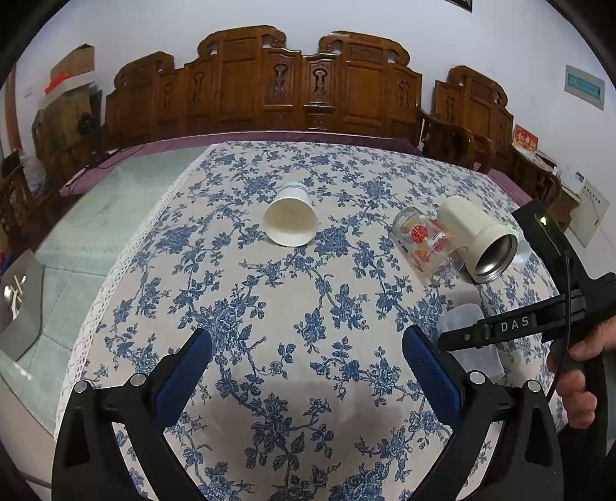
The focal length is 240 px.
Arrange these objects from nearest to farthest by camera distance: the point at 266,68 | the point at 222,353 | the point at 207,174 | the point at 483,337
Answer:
1. the point at 483,337
2. the point at 222,353
3. the point at 207,174
4. the point at 266,68

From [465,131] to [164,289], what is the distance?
1058 mm

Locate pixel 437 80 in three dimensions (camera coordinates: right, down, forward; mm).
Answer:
(787, -1101, 959)

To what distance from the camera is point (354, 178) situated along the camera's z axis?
1.578 ft

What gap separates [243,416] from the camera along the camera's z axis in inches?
6.47

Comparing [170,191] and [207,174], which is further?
[207,174]

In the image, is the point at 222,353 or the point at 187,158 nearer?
the point at 222,353

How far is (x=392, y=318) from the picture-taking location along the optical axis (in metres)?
0.243

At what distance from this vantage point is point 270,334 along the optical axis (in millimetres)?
224

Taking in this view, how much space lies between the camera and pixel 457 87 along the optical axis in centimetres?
94.5

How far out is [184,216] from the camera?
0.355m

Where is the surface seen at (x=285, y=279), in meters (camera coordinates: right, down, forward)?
(-0.025, 0.021, 0.275)

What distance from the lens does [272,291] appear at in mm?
261

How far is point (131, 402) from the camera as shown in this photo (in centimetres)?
5.0

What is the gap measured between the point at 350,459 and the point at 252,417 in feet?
0.298

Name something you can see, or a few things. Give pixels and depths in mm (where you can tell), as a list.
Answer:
- printed glass (423,240)
- cream steel-lined tumbler (477,239): 254 mm
- paper cup (291,215): 291 mm

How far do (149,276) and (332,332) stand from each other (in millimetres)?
241

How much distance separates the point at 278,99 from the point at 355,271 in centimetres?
121.7
